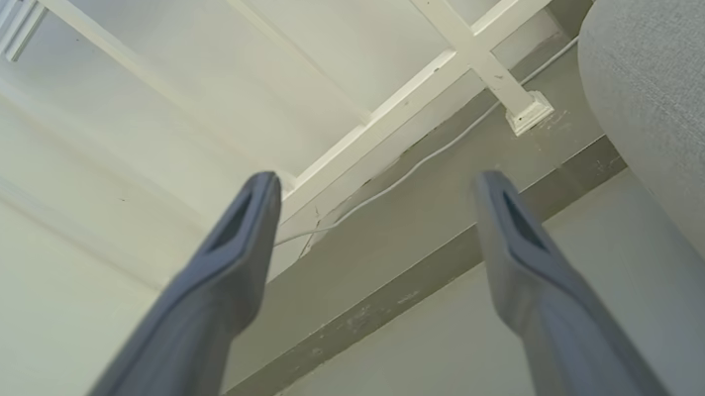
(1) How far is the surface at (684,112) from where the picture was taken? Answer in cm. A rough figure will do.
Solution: Roughly 28cm.
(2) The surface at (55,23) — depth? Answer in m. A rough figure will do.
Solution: I'd estimate 0.90m.
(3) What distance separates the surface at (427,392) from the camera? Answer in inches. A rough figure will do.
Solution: Somewhere near 28in.
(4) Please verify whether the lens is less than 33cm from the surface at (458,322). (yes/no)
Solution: no
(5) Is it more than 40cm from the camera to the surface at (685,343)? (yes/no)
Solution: yes
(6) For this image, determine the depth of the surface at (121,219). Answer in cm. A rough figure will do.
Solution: It's 100cm away.
